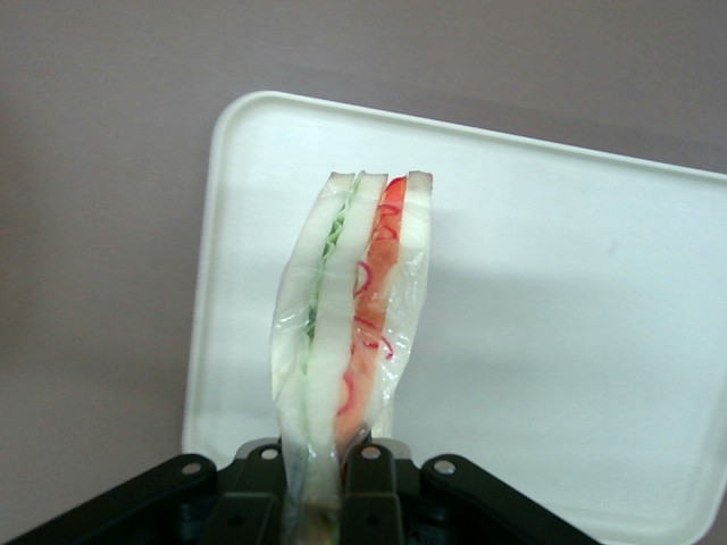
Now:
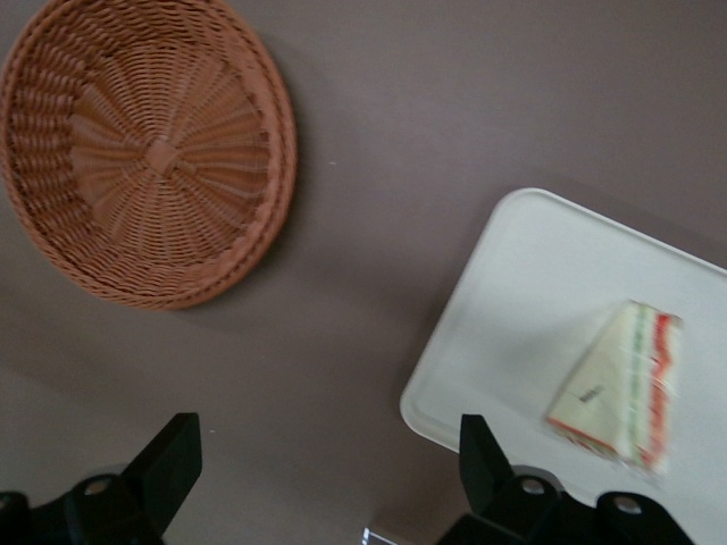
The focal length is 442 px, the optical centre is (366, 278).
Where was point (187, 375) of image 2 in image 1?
out of view
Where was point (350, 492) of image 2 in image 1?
out of view
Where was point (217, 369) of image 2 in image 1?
out of view
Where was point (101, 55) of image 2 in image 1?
out of view
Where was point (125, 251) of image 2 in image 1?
out of view
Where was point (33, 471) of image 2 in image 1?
out of view
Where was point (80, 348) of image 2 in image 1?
out of view
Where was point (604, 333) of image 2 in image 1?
[428, 279]
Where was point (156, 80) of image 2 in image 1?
out of view
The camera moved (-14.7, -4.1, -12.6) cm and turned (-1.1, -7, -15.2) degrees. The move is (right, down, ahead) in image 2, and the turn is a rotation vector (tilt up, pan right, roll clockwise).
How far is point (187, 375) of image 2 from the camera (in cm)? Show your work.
In image 1: out of view, so can't triangulate
Depth by eye: about 49.1 cm
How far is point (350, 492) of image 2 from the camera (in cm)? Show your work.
In image 1: out of view, so can't triangulate
Depth by eye: about 48.4 cm
